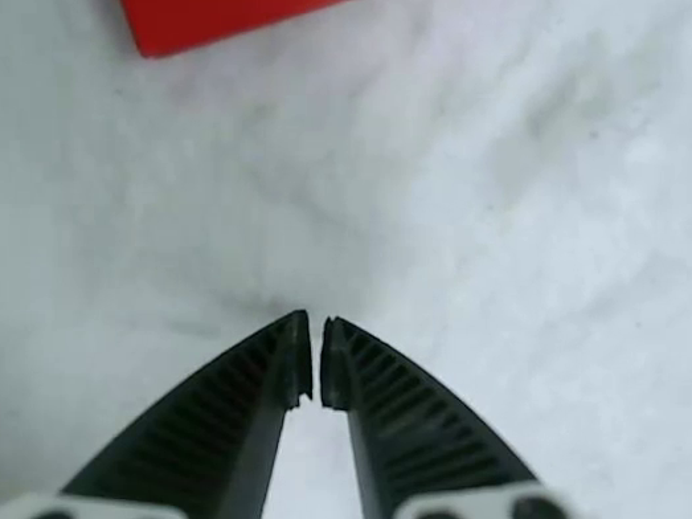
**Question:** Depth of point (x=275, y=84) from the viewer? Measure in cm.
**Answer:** 11.1 cm

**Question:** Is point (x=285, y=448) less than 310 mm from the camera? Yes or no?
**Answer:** yes

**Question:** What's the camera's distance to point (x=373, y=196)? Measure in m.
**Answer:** 0.118 m

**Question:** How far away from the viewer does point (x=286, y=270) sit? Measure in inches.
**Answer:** 4.8 in

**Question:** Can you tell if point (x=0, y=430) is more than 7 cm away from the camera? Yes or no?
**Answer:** yes

